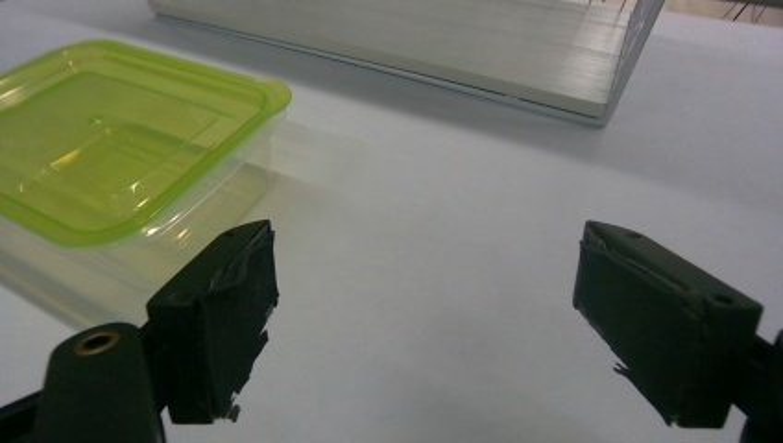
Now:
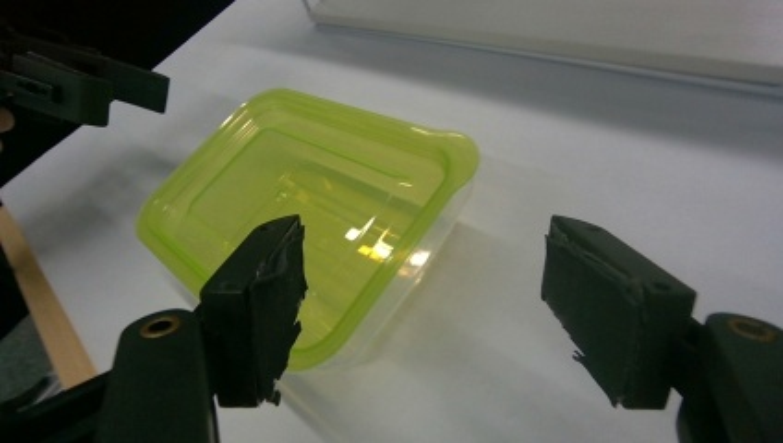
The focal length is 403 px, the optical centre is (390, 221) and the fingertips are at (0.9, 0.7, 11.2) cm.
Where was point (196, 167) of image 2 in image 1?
out of view
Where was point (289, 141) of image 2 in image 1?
[108, 83]
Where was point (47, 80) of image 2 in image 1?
out of view
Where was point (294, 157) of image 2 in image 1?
[110, 103]
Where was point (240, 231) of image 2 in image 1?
[38, 163]
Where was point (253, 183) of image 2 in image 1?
[63, 121]
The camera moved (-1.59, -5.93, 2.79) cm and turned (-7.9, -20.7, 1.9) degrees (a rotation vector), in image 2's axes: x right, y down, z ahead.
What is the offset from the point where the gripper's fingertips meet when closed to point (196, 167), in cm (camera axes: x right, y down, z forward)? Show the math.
Match in image 1: out of view, so can't triangulate
Depth ≈ 21.8 cm
Right of the camera = (x - centre x) * depth / focal length = (196 - 390) * 21.8 / 403 = -10.5 cm
Down from the camera = (y - centre y) * depth / focal length = (167 - 221) * 21.8 / 403 = -2.9 cm
Offset = (right, down, depth) - fingertips = (-10.5, -2.9, 21.8) - (0.9, 0.7, 11.2) = (-11.4, -3.6, 10.6) cm
Would the fingertips close on that exact spot? no
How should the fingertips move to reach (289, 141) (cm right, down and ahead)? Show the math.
Match in image 1: (108, 83)
Lens distortion: small
Corrected for the turn = (108, 83) rotated by (7.9, 20.7, -1.9) degrees = (275, 52)
Disparity in y = 52 - 141 = -89 px
Pixels from centre = 52 - 221 = -169 px
Depth = (focal length * move down - pixels from centre * move ahead) / disparity = (403 * (-5.93) - (-169) * 2.79) / (-89) = (-2389.79 - (-471.51)) / (-89) = -1918.28 / (-89) = 21.6 cm
Right of the camera = (x - centre x) * depth / focal length = (289 - 390) * 21.6 / 403 = -5.4 cm
Down from the camera = (y - centre y) * depth / focal length = (141 - 221) * 21.6 / 403 = -4.3 cm
Offset = (right, down, depth) - fingertips = (-5.4, -4.3, 21.6) - (0.9, 0.7, 11.2) = (-6.3, -5.0, 10.4) cm
Would the fingertips close on that exact spot? no
